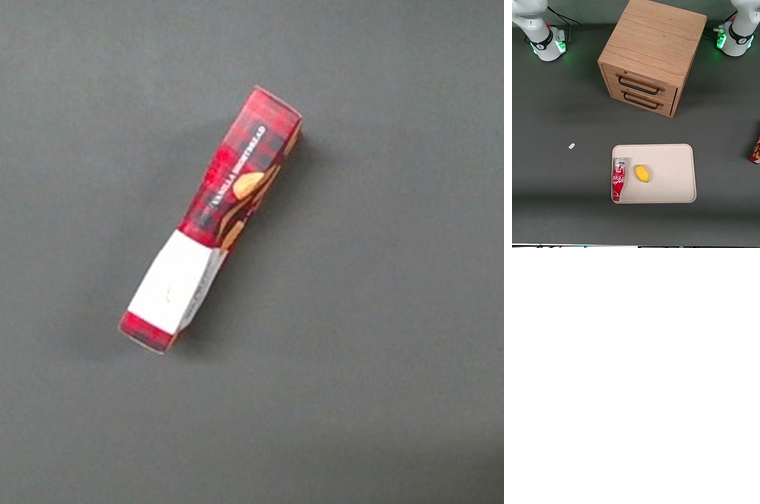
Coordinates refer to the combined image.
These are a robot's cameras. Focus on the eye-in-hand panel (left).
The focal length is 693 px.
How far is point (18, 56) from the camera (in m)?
0.59
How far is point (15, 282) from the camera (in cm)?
63.1
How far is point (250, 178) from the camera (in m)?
0.51
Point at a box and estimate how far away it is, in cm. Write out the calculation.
Pixel: (211, 220)
Edges: (141, 344), (281, 102)
Size in the image = sqrt((281 - 141)^2 + (344 - 102)^2) = 280 px
Actual size: about 21.0 cm
Distance from the camera = focal length * actual size / size in the image = 693 * 21.0 / 280 = 52.0 cm
